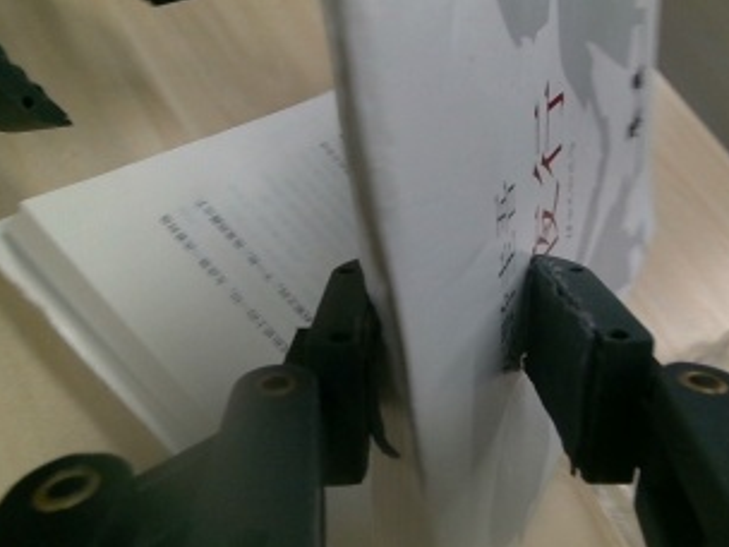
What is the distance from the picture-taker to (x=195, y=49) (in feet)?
0.742

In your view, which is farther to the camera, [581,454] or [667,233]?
[667,233]

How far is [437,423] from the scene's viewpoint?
8.7 centimetres

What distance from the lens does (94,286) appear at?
0.162 metres

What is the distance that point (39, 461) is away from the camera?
0.138 meters

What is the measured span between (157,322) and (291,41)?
15.5 cm

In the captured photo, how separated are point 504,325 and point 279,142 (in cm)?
14.3

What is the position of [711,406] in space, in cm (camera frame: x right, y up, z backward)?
(4.3, -1.6, -6.0)

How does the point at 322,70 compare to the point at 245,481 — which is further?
the point at 322,70

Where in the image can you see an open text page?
(200, 243)

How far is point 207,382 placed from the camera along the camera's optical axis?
162mm

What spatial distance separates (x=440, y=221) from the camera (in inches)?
3.03

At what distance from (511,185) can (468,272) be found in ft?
0.068

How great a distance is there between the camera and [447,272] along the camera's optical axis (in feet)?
0.264

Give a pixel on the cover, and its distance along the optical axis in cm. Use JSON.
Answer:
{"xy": [502, 125], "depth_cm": 8.8}

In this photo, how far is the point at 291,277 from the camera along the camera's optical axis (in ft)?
0.611

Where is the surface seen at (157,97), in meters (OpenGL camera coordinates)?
(-0.080, 0.068, -0.208)

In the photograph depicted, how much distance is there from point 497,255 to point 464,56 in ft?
0.112
